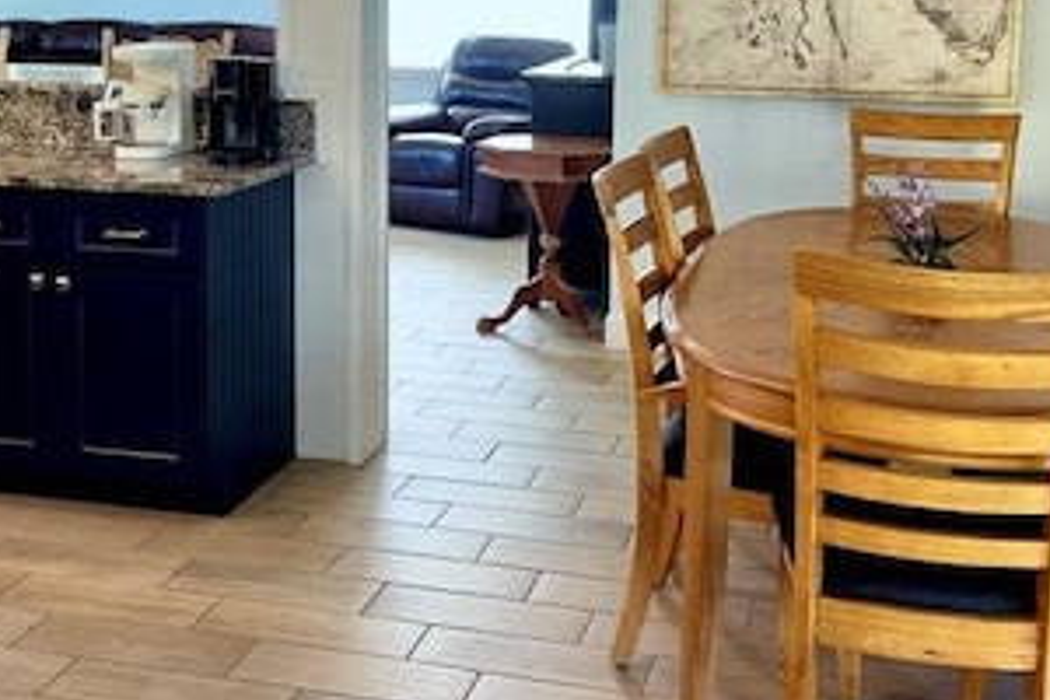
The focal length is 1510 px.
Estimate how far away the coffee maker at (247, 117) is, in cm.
401.2
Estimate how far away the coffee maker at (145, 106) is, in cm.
407.0
